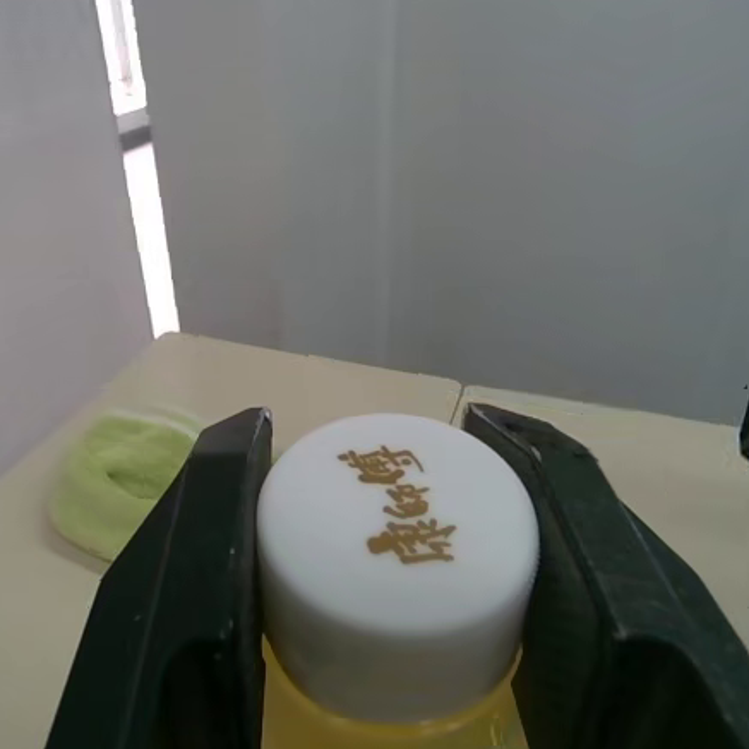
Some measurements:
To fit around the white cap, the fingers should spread 3 cm.
